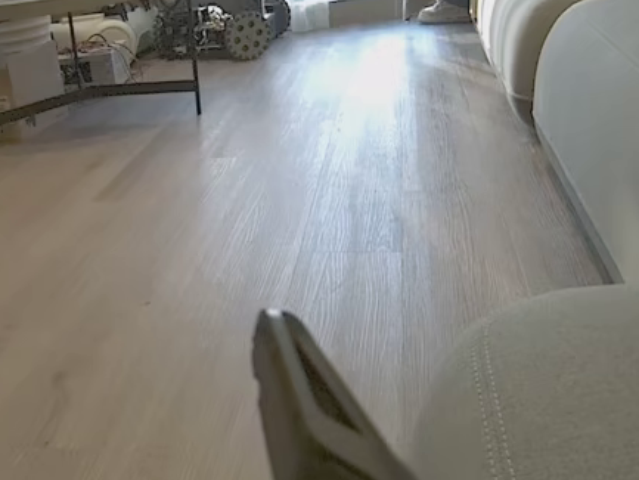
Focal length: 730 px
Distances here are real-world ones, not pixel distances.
The distance of the spot at pixel column 18, row 105 from the spot at pixel column 534, row 135 is about 1.52 meters.
The scene depth at the spot at pixel column 18, row 105 is 2.28 meters.
The direct distance between the spot at pixel column 76, row 132 and the spot at pixel column 52, row 208 works out to 0.72 meters.
The straight-line distance between the spot at pixel column 349, row 257 and the spot at pixel column 537, row 269 is 0.29 meters.
